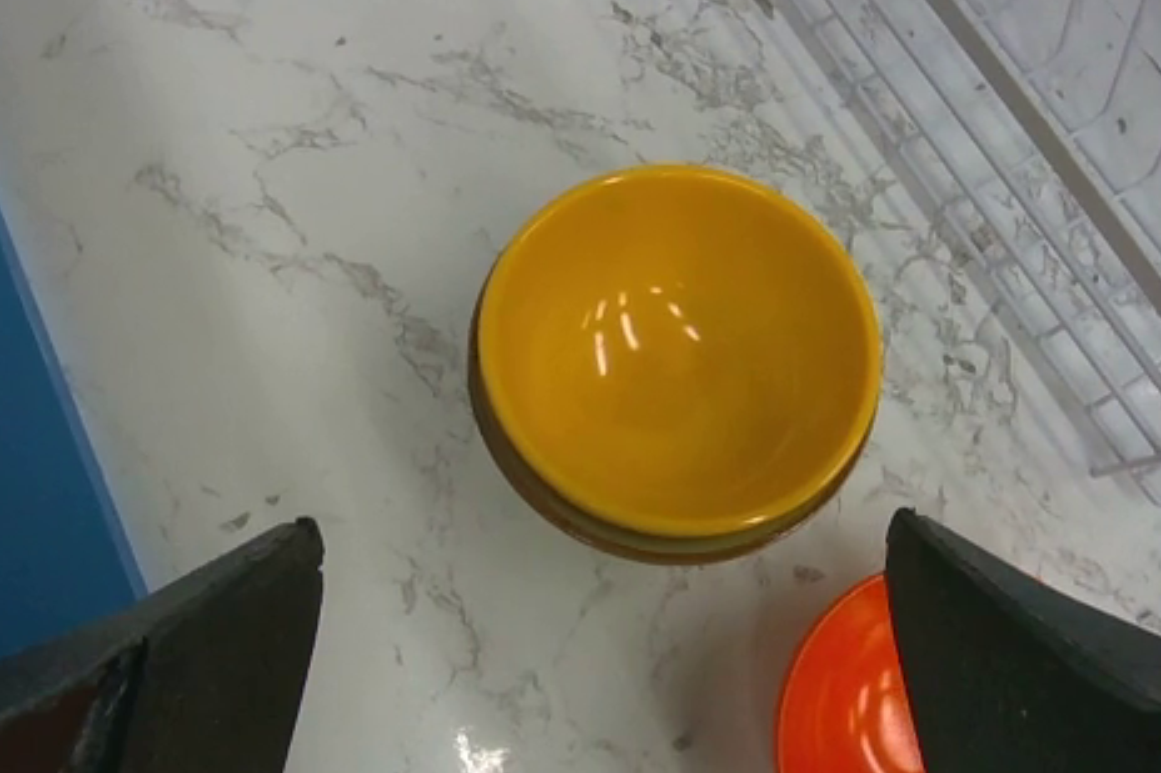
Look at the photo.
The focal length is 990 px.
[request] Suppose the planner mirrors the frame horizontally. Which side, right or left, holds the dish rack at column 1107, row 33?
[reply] left
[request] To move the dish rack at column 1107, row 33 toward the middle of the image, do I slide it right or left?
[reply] left
